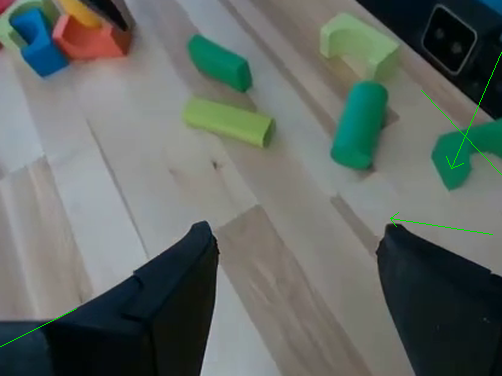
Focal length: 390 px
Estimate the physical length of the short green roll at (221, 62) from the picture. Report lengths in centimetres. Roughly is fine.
roughly 6 cm
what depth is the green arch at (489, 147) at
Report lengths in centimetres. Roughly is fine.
roughly 27 cm
